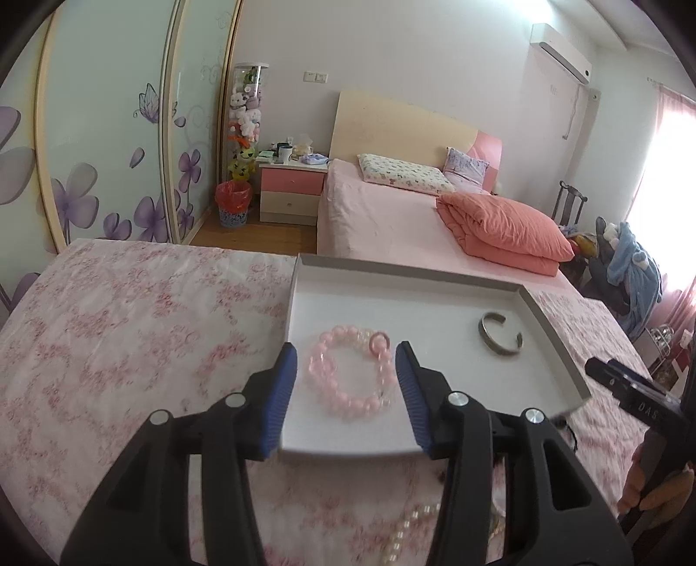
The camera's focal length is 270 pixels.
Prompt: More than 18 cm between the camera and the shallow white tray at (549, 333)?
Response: Yes.

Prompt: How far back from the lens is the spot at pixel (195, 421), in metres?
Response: Approx. 0.064 m.

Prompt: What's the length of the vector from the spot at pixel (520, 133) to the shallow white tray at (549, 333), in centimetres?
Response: Approx. 258.7 cm.

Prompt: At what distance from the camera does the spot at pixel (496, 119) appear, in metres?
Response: Approx. 1.787 m.

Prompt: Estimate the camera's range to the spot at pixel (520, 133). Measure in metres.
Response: Approx. 1.853 m.

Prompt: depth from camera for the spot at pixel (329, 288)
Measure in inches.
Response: Approx. 11.8 in.

